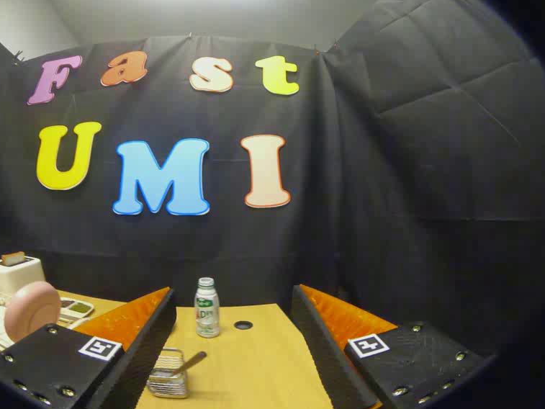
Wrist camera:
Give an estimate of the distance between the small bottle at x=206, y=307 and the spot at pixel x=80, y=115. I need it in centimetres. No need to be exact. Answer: roughly 96 centimeters
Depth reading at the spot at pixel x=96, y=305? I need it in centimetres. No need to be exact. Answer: roughly 54 centimeters
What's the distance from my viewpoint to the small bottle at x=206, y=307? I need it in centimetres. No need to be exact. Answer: roughly 49 centimeters
